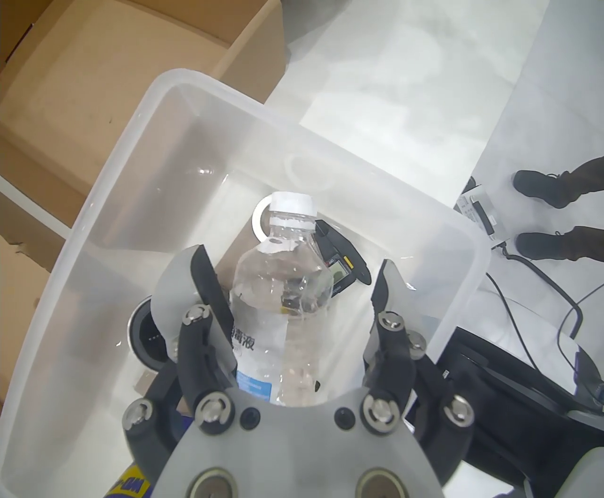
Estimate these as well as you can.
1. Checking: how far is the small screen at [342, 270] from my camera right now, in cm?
19.2 centimetres
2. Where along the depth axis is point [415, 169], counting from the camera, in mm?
208 millimetres
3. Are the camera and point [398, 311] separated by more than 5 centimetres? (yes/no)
yes
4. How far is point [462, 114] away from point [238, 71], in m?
0.210 metres
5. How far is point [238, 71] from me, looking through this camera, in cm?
15.4 centimetres
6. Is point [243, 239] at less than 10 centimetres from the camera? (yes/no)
no
